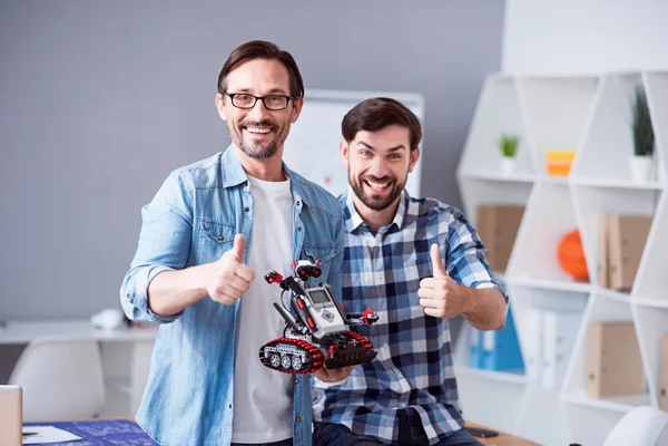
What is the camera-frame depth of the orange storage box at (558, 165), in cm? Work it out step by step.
Opposite edges: (545, 156), (574, 156)
Actual size parallel to the image plane ≈ 14.1 cm
Apparent size = 574 - 545 = 29 px
Focal length ≈ 930 px
Distance = focal length × actual size / apparent size = 930 × 14.1 / 29 = 452.2 cm
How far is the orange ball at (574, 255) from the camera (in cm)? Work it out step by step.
Opposite edges: (570, 230), (581, 281)
Actual size parallel to the image plane ≈ 24.9 cm
Apparent size = √((581 - 570)² + (281 - 230)²) = 52 px
Distance = focal length × actual size / apparent size = 930 × 24.9 / 52 = 445.3 cm
